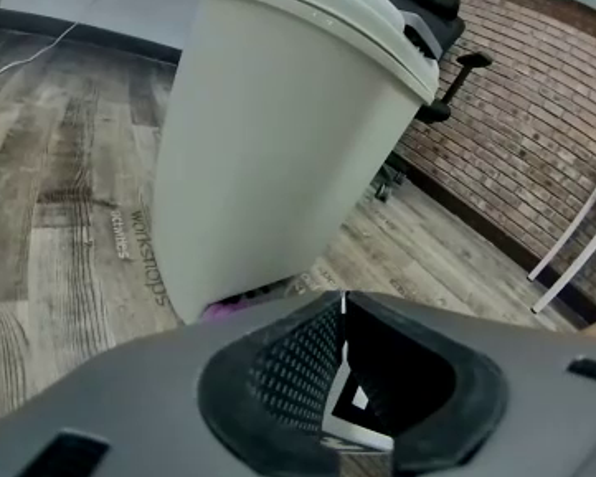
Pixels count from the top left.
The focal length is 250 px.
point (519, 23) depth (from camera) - 68.5 cm.
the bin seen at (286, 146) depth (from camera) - 16.4 cm.
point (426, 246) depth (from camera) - 79.5 cm.
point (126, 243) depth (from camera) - 36.9 cm.
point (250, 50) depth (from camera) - 13.3 cm.
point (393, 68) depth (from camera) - 12.9 cm.
